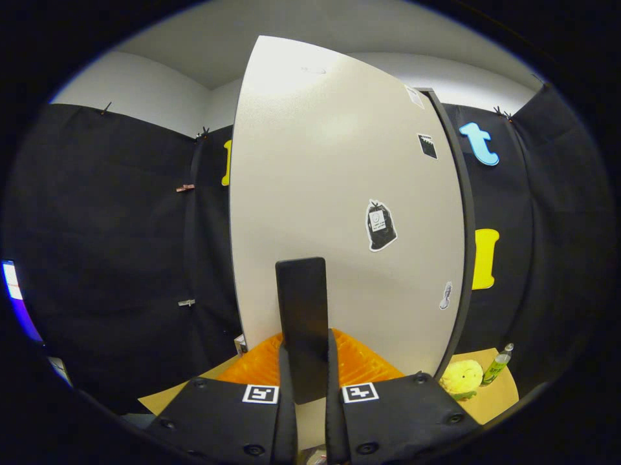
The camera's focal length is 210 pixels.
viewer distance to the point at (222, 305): 94.7 cm
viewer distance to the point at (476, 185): 72.4 cm
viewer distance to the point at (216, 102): 132.6 cm
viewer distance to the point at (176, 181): 93.7 cm
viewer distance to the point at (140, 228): 74.7 cm
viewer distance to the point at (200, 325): 94.5 cm
